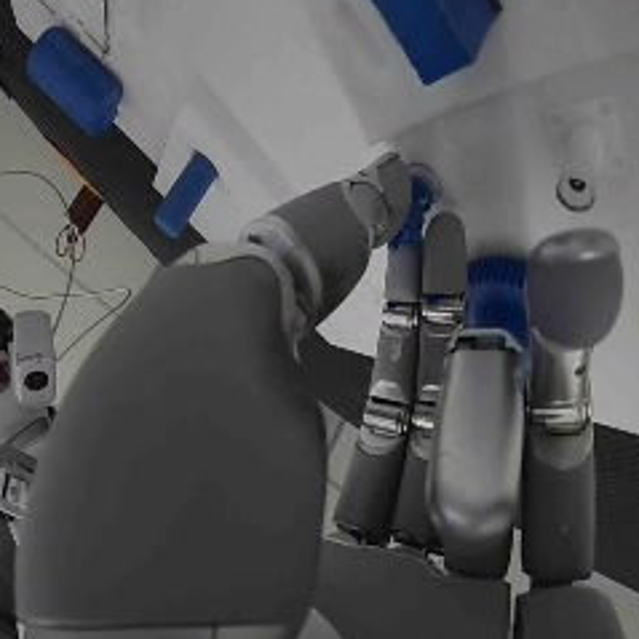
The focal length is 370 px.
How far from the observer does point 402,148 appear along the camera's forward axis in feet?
0.372

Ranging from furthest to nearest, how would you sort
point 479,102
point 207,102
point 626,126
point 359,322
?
point 359,322, point 207,102, point 479,102, point 626,126

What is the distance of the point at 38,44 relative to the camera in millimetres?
158

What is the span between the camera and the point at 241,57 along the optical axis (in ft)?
0.397

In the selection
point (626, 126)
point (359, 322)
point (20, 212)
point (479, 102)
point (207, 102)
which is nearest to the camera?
point (626, 126)

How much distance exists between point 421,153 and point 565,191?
51 millimetres

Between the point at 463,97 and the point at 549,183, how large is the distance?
33 mm

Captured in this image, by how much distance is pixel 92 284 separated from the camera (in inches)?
50.17

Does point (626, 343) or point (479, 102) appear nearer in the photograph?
point (479, 102)

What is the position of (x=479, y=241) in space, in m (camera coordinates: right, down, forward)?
(0.059, -0.023, 0.126)

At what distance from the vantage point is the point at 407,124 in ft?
0.318

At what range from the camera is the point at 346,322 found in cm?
29.7

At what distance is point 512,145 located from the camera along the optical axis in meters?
0.087

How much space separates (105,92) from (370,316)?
0.698 feet

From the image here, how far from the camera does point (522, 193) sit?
3.81 inches

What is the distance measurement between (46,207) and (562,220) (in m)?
1.542

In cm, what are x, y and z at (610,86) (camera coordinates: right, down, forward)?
(6.2, -4.1, 5.7)

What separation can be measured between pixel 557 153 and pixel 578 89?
0.058 ft

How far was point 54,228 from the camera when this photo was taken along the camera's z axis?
1.158 meters

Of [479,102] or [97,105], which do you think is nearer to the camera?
[479,102]

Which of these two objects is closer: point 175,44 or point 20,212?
point 175,44

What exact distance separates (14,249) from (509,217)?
1.550 m

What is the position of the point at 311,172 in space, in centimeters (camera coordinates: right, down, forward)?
(-0.4, -5.2, 15.5)
